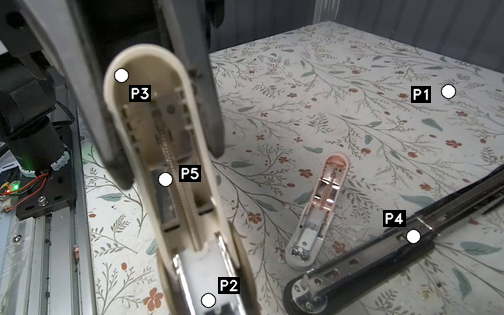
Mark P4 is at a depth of 25.4 centimetres.
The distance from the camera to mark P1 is 51.1 centimetres.
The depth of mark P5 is 7.5 centimetres.
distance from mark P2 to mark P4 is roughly 23.5 centimetres
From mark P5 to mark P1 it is 56.4 centimetres.
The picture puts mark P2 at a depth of 7.6 centimetres.
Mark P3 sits 6.2 centimetres from the camera.
